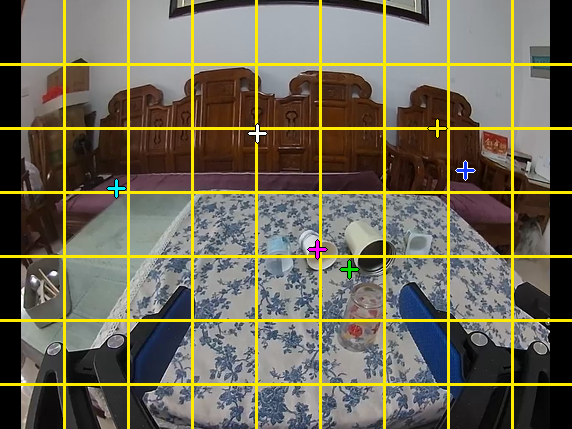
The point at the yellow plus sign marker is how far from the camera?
~4.8 feet.

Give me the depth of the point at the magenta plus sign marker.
~1.8 feet.

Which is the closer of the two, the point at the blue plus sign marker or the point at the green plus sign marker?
The point at the green plus sign marker.

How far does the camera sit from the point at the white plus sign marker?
~5.1 feet.

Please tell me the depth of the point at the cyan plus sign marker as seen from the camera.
~4.4 feet.

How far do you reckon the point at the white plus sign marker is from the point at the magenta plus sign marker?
~3.9 feet.

